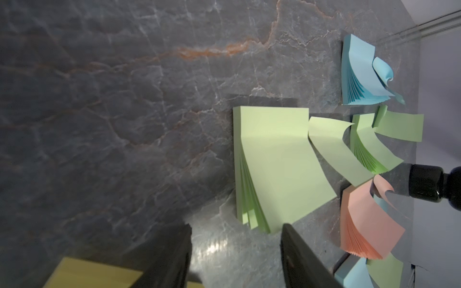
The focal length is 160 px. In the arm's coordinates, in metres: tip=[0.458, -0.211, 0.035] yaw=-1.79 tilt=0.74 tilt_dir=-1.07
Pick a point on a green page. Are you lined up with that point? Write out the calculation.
Green page: pixel (327, 129)
Where the gripper would land if it went straight down: (219, 222)
Error right in the picture ≈ 0.130 m
Error up in the picture ≈ 0.062 m
Picture right, in the arm's axes = (cos(yaw), sin(yaw)) = (cos(-1.79), sin(-1.79)) = (-0.217, -0.976)
Picture up, in the arm's axes = (-sin(yaw), cos(yaw)) = (0.976, -0.217)
Move = error right × picture right + error up × picture up = 0.130 × (-0.217, -0.976) + 0.062 × (0.976, -0.217) = (0.032, -0.140) m
Target = tip + move = (0.458, -0.211) + (0.032, -0.140) = (0.490, -0.351) m
Distance to move = √(0.032² + (-0.140)²) = 0.144 m
Lined up (within 0.02 m)? 0.144 ≥ 0.02, so no
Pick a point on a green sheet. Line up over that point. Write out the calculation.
Green sheet: pixel (396, 125)
Where the gripper would land if it went straight down: (219, 222)
Error right in the picture ≈ 0.316 m
Error up in the picture ≈ 0.072 m
Picture right, in the arm's axes = (cos(yaw), sin(yaw)) = (cos(-1.79), sin(-1.79)) = (-0.217, -0.976)
Picture up, in the arm's axes = (-sin(yaw), cos(yaw)) = (0.976, -0.217)
Move = error right × picture right + error up × picture up = 0.316 × (-0.217, -0.976) + 0.072 × (0.976, -0.217) = (0.002, -0.324) m
Target = tip + move = (0.458, -0.211) + (0.002, -0.324) = (0.460, -0.535) m
Distance to move = √(0.002² + (-0.324)²) = 0.324 m
Lined up before the move (within 0.02 m)? 0.324 ≥ 0.02, so no
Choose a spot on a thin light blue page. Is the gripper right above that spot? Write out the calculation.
Thin light blue page: pixel (351, 274)
Where the gripper would land if it went straight down: (219, 222)
Error right in the picture ≈ 0.185 m
Error up in the picture ≈ -0.109 m
Picture right, in the arm's axes = (cos(yaw), sin(yaw)) = (cos(-1.79), sin(-1.79)) = (-0.217, -0.976)
Picture up, in the arm's axes = (-sin(yaw), cos(yaw)) = (0.976, -0.217)
Move = error right × picture right + error up × picture up = 0.185 × (-0.217, -0.976) + (-0.109) × (0.976, -0.217) = (-0.147, -0.157) m
Target = tip + move = (0.458, -0.211) + (-0.147, -0.157) = (0.311, -0.368) m
Distance to move = √((-0.147)² + (-0.157)²) = 0.215 m
Lined up (within 0.02 m)? 0.215 ≥ 0.02, so no
